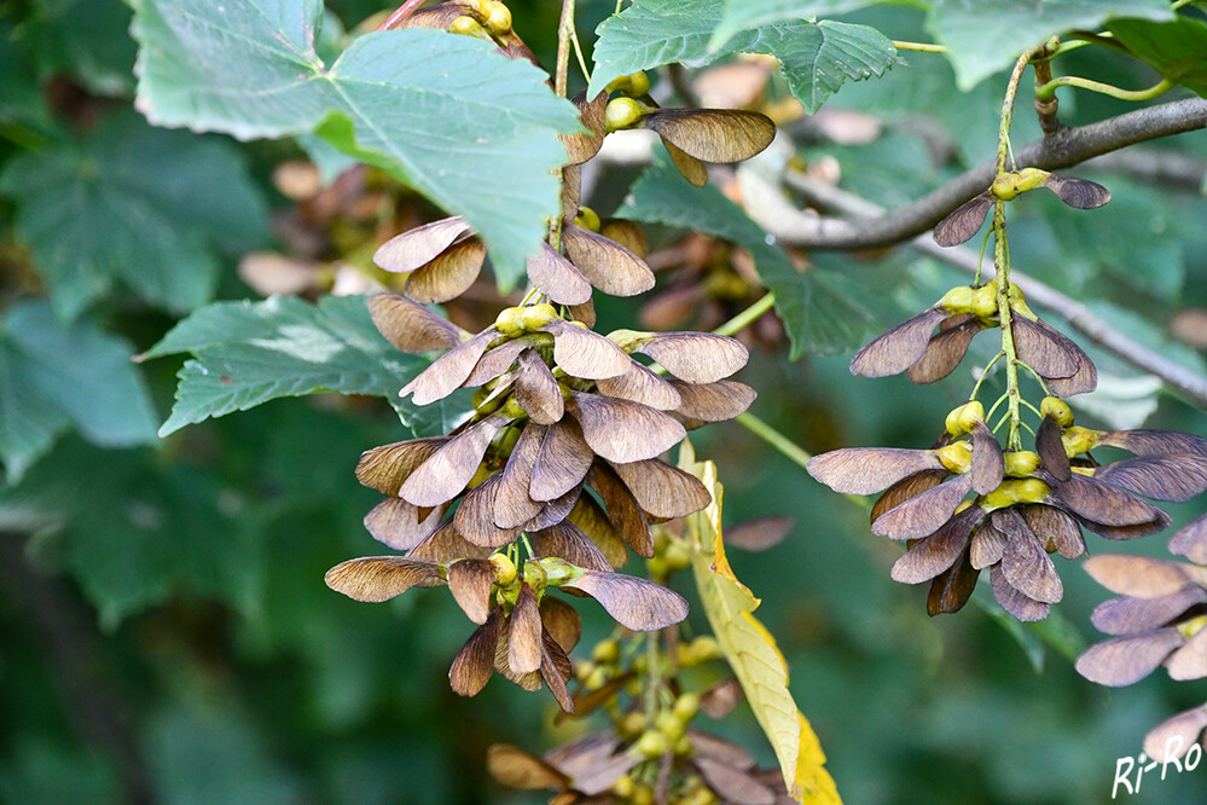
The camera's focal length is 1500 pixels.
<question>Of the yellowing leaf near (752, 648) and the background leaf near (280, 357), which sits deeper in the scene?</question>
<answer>background leaf</answer>
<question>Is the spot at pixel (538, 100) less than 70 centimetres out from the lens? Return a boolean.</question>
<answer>True</answer>
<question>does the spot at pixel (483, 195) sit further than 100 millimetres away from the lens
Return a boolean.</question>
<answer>True</answer>
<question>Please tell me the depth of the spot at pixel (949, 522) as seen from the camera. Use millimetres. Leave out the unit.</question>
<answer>293</answer>
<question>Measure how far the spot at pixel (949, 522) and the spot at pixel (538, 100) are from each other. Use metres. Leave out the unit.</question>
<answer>0.115</answer>
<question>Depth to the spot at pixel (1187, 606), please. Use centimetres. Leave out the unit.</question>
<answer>28.2</answer>
